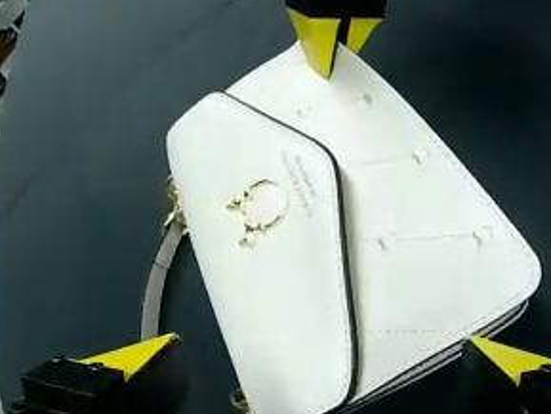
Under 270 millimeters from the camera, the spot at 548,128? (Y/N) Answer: Y
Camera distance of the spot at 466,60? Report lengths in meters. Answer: 0.248 meters
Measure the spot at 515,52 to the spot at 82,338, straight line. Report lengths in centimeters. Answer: 39.8 centimeters
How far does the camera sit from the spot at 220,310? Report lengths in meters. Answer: 0.194 meters
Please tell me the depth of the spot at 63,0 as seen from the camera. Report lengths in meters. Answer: 0.780 meters
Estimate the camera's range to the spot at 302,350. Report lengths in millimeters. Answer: 162 millimeters
